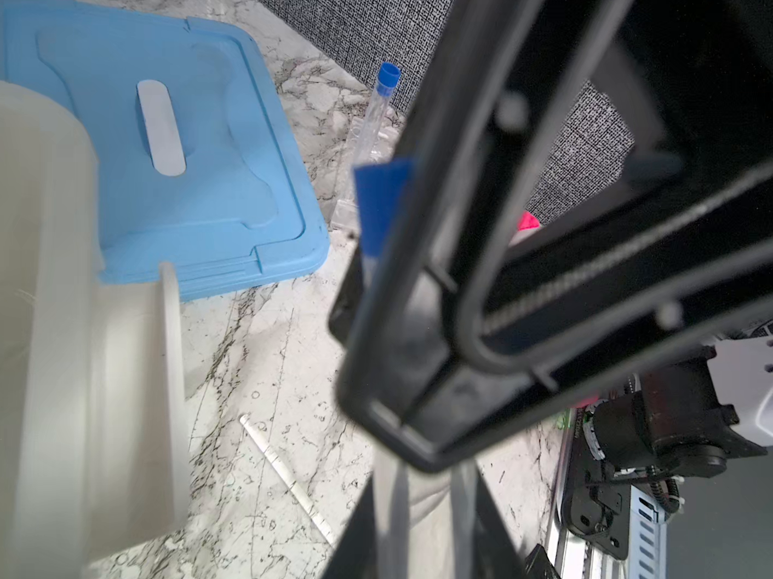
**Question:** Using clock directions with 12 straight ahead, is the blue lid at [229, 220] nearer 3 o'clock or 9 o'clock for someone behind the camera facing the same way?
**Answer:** 9 o'clock

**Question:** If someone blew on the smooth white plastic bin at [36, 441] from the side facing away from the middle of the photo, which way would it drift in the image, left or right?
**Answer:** right

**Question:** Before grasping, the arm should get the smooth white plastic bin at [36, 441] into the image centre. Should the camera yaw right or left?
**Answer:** left

